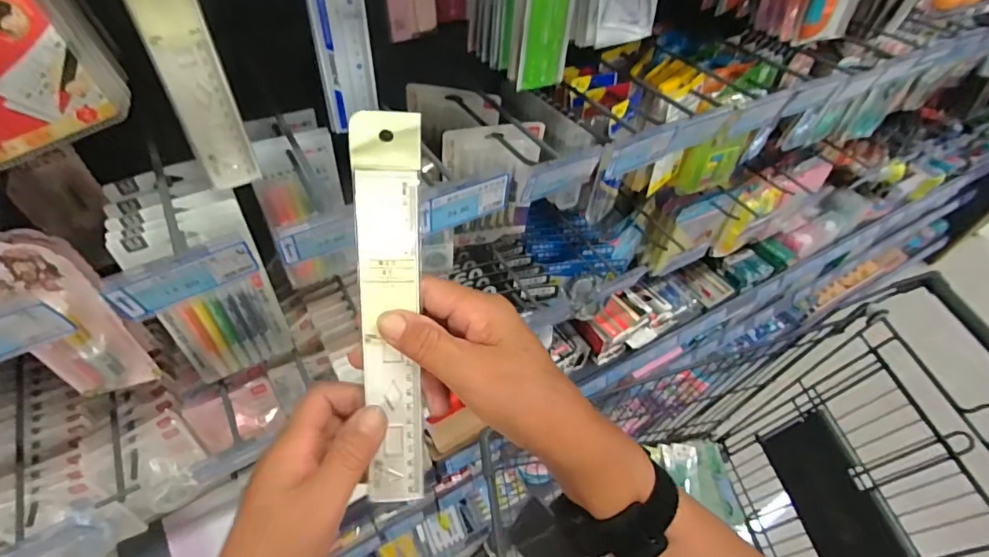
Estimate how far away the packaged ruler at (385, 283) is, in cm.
29.6
